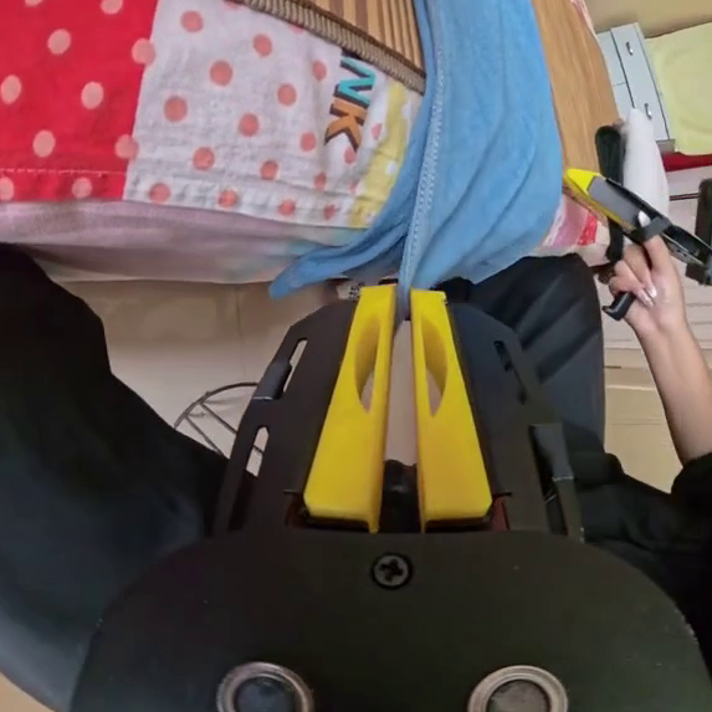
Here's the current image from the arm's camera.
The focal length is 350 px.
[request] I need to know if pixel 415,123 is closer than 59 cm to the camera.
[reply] yep
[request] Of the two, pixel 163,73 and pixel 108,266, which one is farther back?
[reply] pixel 108,266
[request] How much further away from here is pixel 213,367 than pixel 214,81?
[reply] 92.4 cm
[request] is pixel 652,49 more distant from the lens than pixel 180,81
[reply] yep
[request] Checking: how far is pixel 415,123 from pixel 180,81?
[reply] 22.7 cm
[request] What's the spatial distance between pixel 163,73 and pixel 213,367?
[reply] 102.5 cm
